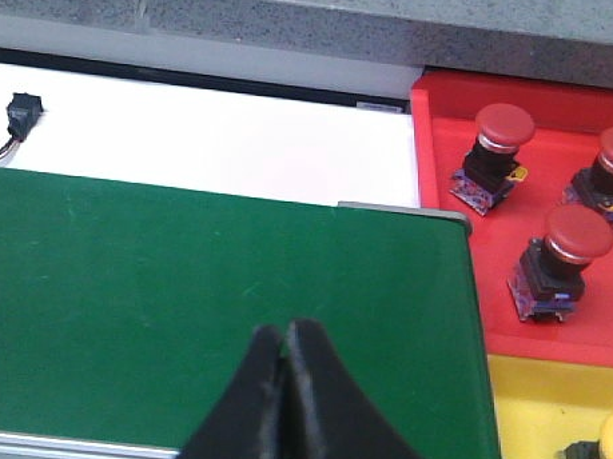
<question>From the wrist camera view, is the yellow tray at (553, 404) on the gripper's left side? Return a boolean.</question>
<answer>false</answer>
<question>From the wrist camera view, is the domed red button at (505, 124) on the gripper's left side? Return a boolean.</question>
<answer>false</answer>
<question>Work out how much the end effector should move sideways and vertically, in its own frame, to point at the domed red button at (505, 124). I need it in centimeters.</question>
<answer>14.0cm right, 3.6cm down</answer>
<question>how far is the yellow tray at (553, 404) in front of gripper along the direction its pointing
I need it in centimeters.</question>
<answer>~21.8cm</answer>
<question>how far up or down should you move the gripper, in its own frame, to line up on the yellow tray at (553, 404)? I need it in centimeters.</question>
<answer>17.6cm down</answer>
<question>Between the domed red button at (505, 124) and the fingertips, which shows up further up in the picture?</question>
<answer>the domed red button at (505, 124)</answer>
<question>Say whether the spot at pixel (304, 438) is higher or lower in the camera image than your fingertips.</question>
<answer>lower</answer>
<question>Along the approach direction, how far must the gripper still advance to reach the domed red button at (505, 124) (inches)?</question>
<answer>~12.6in</answer>
